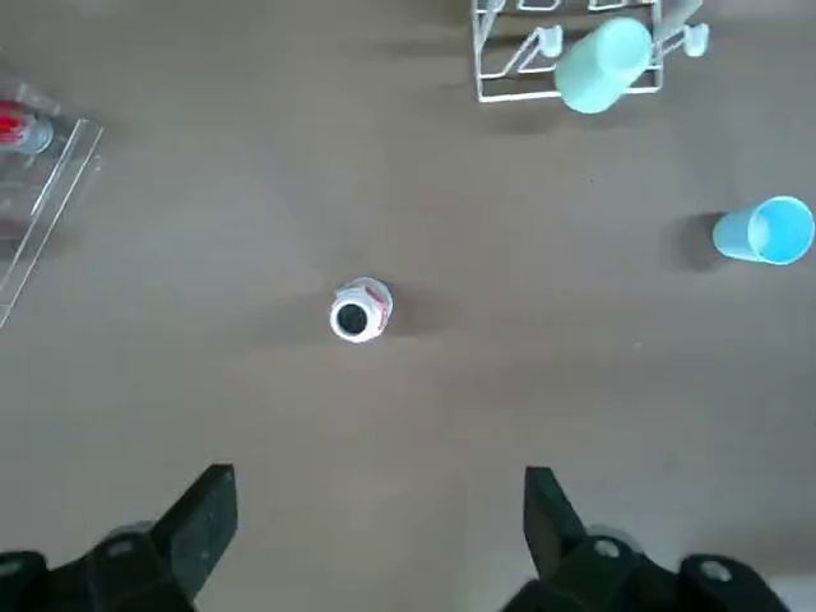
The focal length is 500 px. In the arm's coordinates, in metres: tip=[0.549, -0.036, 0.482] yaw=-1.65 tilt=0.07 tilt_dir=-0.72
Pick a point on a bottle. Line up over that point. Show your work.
Bottle: at (358, 313)
Spot straight below the gripper: (393, 327)
Gap right in the image: about -0.030 m
Gap up in the image: about 0.030 m
Image right, in the arm's axes = (cos(yaw), sin(yaw)) = (cos(-1.65), sin(-1.65)) = (-0.079, -0.997)
Image up, in the arm's axes = (-sin(yaw), cos(yaw)) = (0.997, -0.079)
Move = gap right * image right + gap up * image up = -0.030 * (-0.079, -0.997) + 0.030 * (0.997, -0.079) = (0.032, 0.028) m
New position = tip + move = (0.549, -0.036) + (0.032, 0.028) = (0.581, -0.008) m
Length of the move = sqrt(0.032^2 + 0.028^2) = 0.043 m
Lined up before moving (within 0.02 m)? 0.043 >= 0.02, so no
